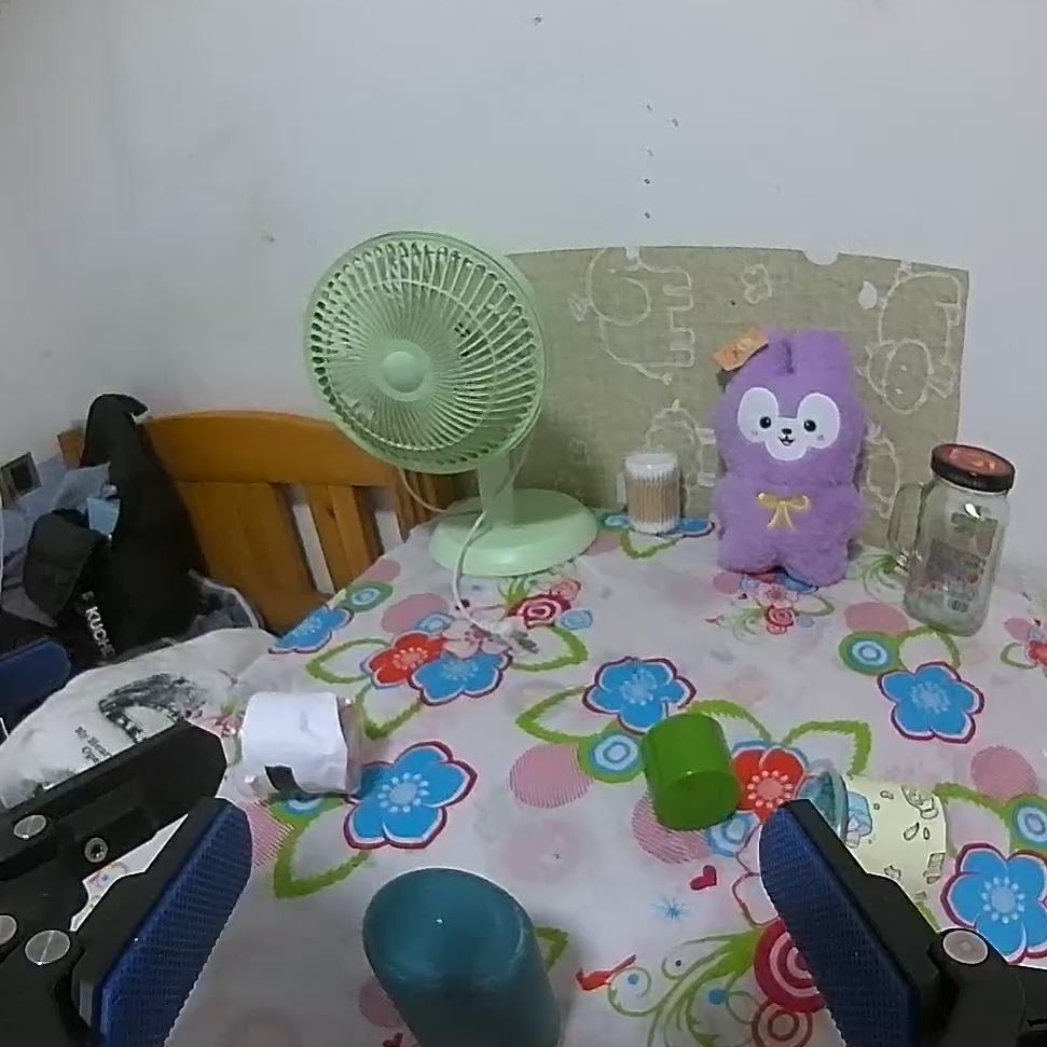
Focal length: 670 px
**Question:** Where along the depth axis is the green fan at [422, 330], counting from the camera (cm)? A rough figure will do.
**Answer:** The green fan at [422, 330] sits about 48 cm away.

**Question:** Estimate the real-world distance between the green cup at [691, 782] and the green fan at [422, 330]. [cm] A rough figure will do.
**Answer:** My estimate is 38 cm.

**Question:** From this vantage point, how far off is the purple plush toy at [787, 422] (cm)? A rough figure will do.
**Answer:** About 51 cm from the camera.

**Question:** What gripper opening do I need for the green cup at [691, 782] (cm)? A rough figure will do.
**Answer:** The green cup at [691, 782]: about 5 cm.

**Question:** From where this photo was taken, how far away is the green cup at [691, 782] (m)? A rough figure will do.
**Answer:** About 0.33 m.

